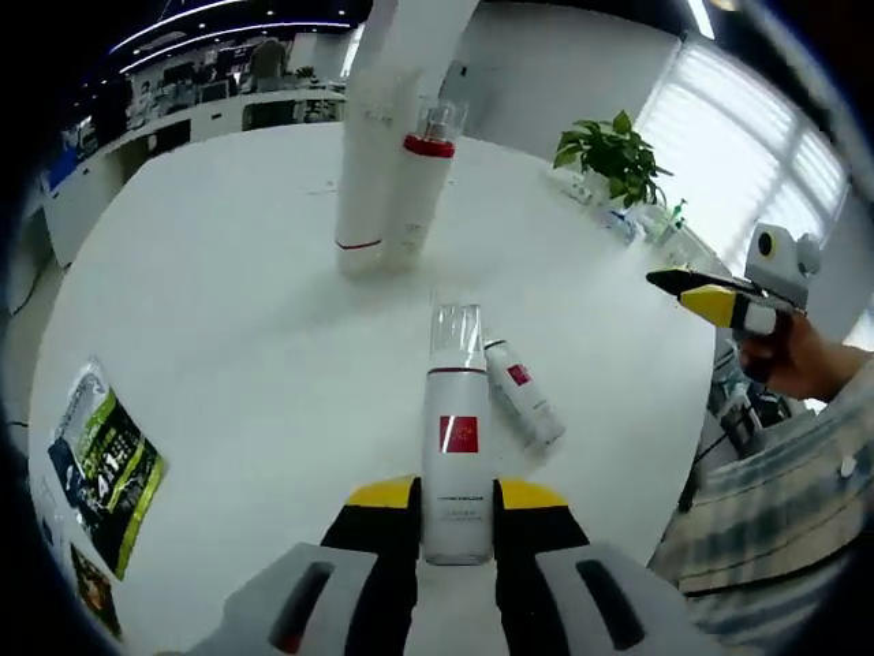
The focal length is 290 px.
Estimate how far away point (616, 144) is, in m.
0.60
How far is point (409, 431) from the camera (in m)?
0.18
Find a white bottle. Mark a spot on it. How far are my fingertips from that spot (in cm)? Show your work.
Where the fingertips would meet: at (444, 457), depth: about 12.4 cm
White bottle: at (456, 465), depth: about 10.0 cm
Ahead = object depth - fingertip depth = 10.0 - 12.4 = -2.4 cm
Right of the fingertips: about 0.5 cm
Down from the fingertips: about -0.7 cm
Straight-line distance = sqrt(ahead^2 + right^2 + down^2) = sqrt((-2.4)^2 + 0.5^2 + (-0.7)^2) = 2.5 cm
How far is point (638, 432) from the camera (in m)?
0.24
